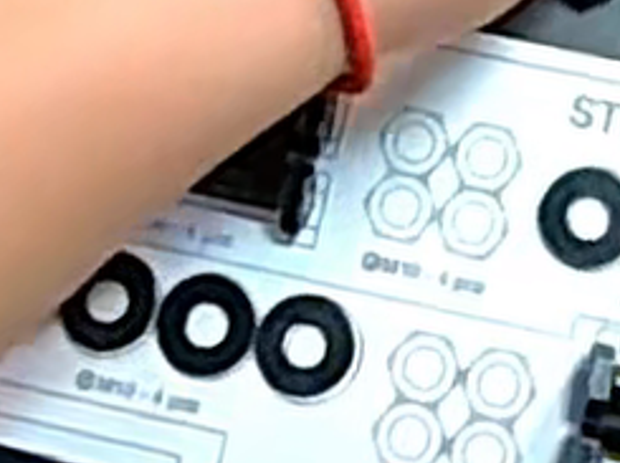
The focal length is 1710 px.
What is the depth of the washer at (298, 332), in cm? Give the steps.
Opposite edges: (304, 295), (304, 400)
Actual span ~ 2.6 cm
Apparent span = 400 - 295 = 105 px
Distance from the camera = focal length * actual span / apparent span = 1710 * 2.6 / 105 = 42.3 cm
